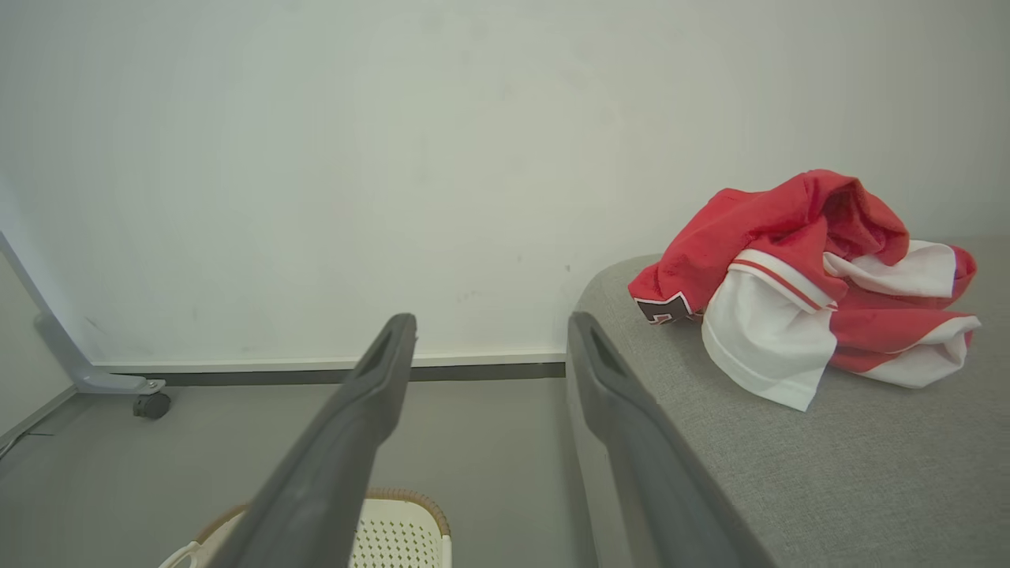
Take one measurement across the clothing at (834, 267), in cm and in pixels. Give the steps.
Actual size ≈ 16.7 cm
Endpoints: (751, 392), (879, 200)
Apparent size = √((879 − 751)² + (392 − 200)²) = 231 px
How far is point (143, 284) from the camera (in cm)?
73.8
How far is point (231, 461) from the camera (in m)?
0.683
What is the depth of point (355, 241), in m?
0.679
